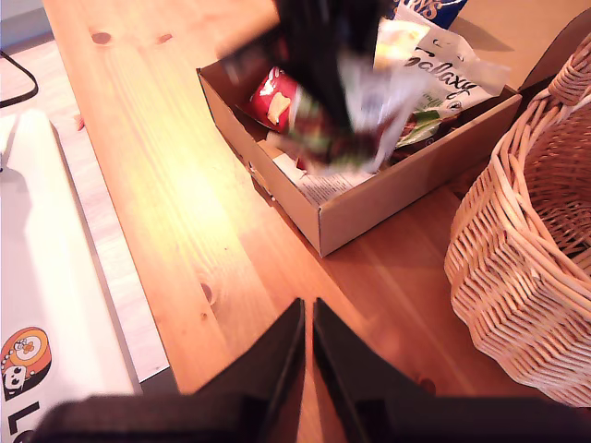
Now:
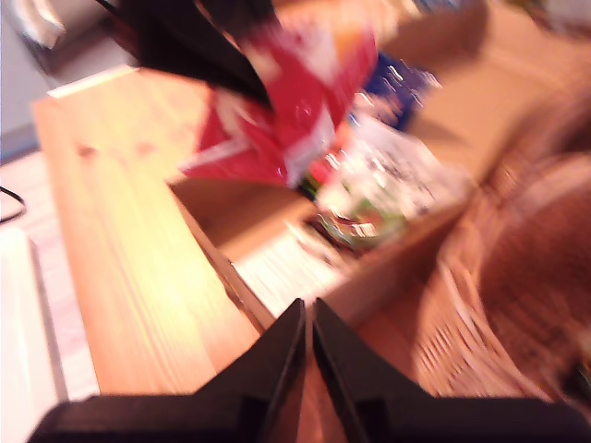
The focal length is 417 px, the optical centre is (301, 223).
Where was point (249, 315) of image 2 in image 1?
[279, 208]
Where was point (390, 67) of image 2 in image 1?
out of view
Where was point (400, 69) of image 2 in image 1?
out of view
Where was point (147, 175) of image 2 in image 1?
[167, 66]
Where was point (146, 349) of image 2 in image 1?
[179, 233]
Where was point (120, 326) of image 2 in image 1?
[152, 211]
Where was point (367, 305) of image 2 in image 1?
[395, 202]
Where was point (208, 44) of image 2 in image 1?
out of view
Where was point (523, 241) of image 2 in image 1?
[559, 145]
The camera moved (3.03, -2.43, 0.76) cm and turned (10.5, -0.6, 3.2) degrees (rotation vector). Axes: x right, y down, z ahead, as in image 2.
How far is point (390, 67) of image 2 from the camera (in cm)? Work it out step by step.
Match in image 1: out of view, so can't triangulate
Estimated depth ≈ 40.1 cm
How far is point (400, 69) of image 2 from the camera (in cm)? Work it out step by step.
Match in image 1: out of view, so can't triangulate
Estimated depth ≈ 39.6 cm
